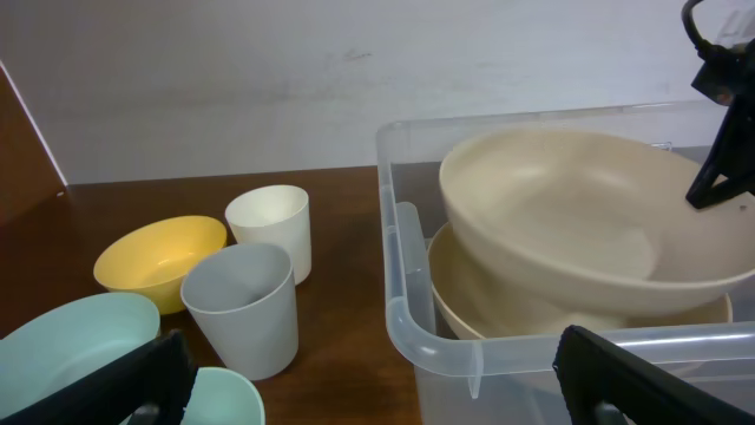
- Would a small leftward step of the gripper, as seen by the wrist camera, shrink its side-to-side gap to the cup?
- yes
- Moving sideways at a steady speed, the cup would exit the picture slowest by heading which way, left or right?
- right
